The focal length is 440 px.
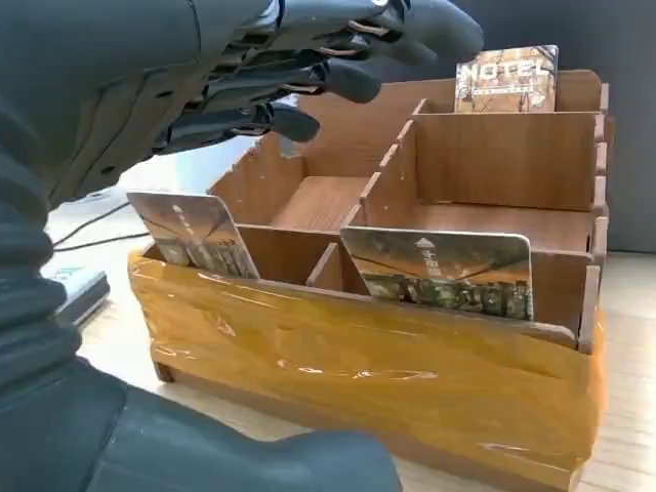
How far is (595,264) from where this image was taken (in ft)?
0.398

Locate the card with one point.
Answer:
[440, 271]

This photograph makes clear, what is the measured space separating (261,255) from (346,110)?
0.119m

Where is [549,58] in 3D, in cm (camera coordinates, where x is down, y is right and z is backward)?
(-8.7, 10.3, -19.6)

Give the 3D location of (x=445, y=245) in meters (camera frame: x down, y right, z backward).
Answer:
(0.000, 0.029, -0.105)

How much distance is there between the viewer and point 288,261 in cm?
18.3

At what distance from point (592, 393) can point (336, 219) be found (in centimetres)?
16.9

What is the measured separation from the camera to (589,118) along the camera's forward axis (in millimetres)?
173

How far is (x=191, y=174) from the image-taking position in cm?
46.0

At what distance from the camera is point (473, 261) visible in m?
0.105

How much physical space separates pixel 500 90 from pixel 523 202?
2.18 inches

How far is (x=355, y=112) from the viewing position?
0.260 m

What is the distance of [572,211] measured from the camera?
19.5 cm

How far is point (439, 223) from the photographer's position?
216mm
